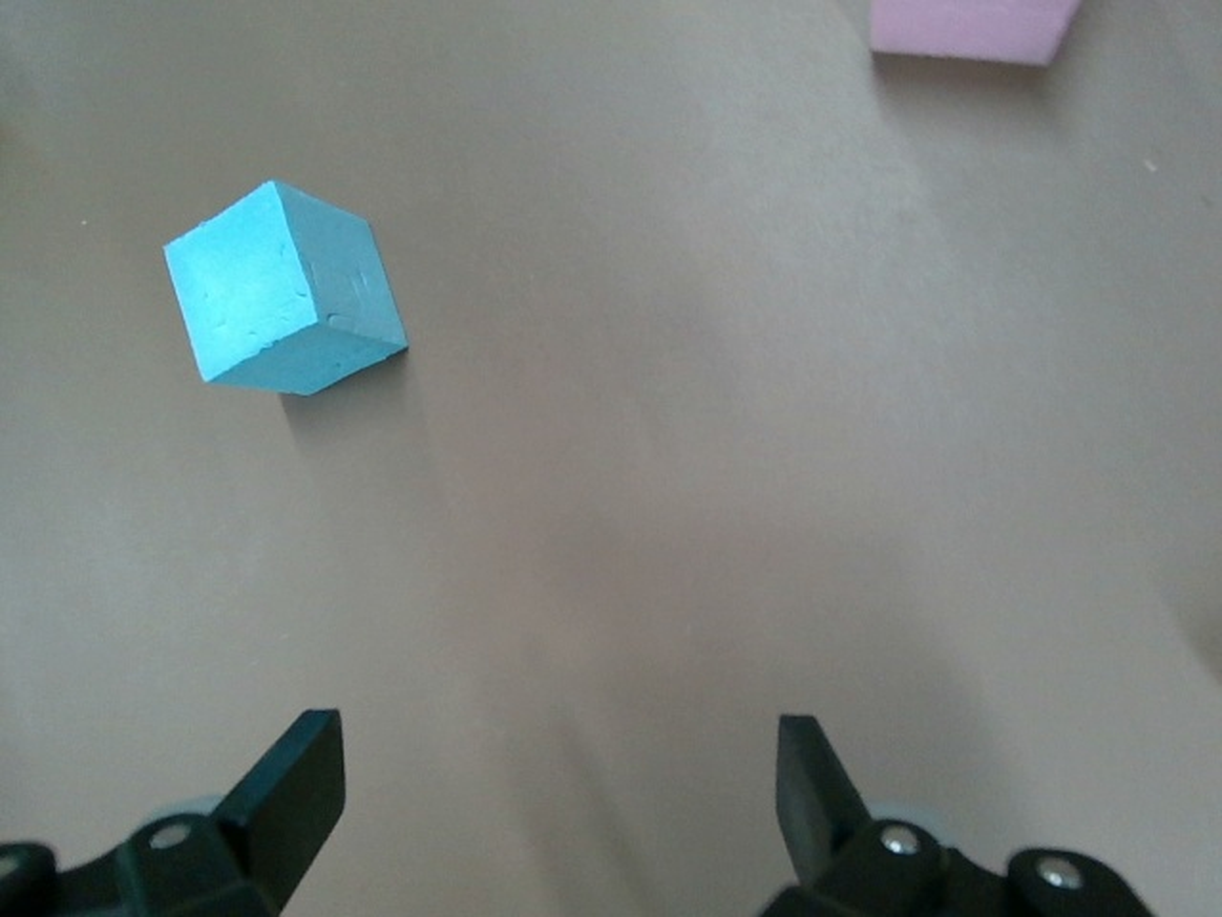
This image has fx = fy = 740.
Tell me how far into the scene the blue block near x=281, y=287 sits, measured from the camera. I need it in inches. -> 11.0 inches.
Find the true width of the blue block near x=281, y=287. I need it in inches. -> 3.3 inches.
